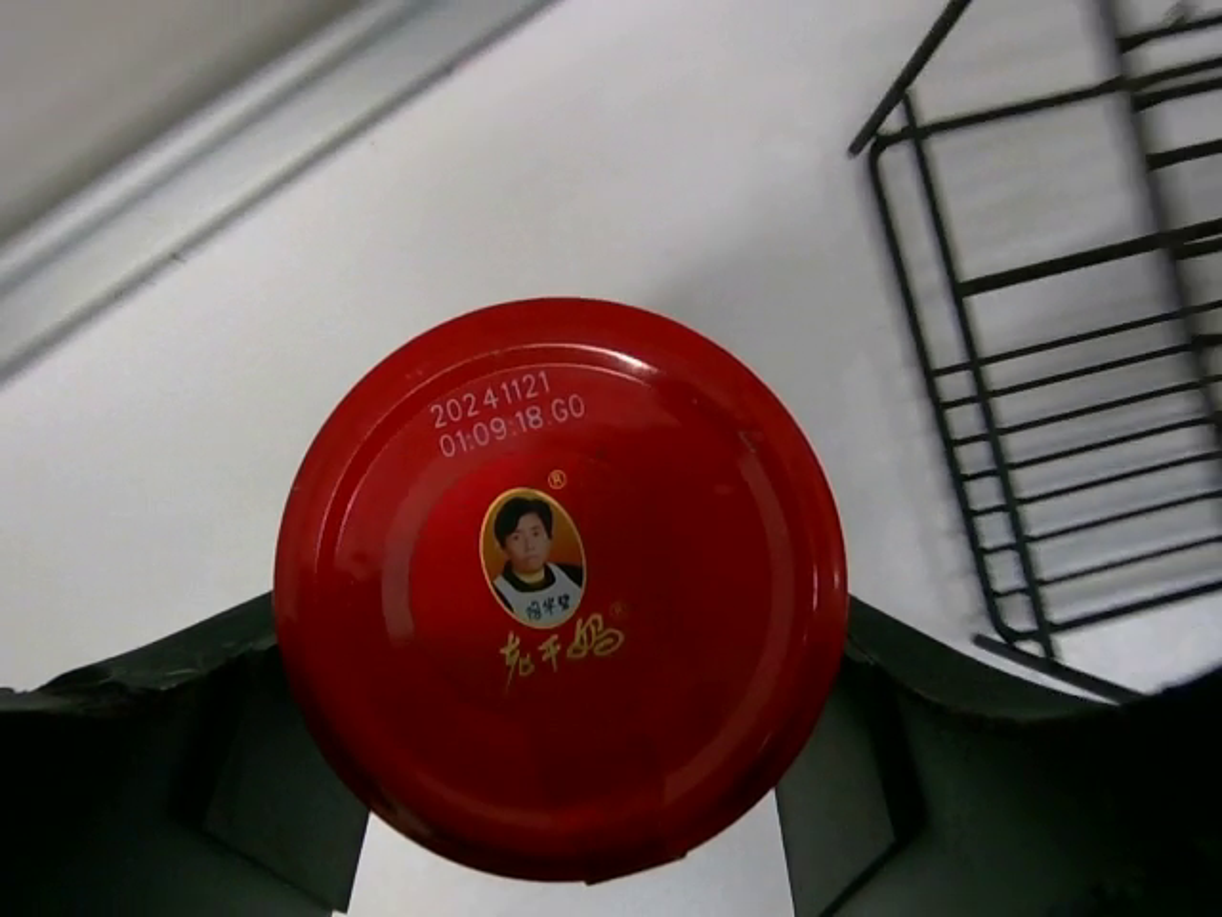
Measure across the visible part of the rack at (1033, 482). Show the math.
True span ≈ 22.3 cm
Edges: (1035, 98), (1035, 669)
Span in the image = 669 − 98 = 571 px
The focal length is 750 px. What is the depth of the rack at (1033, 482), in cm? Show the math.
Depth = focal length × true span ÷ span in the image = 750 × 22.3 ÷ 571 = 29.3 cm
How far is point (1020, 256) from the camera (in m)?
0.29
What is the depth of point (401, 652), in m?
0.08
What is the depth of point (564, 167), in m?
0.29
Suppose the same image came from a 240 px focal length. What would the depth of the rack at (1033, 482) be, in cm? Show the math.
Depth = focal length × true span ÷ span in the image = 240 × 22.3 ÷ 571 = 9.4 cm
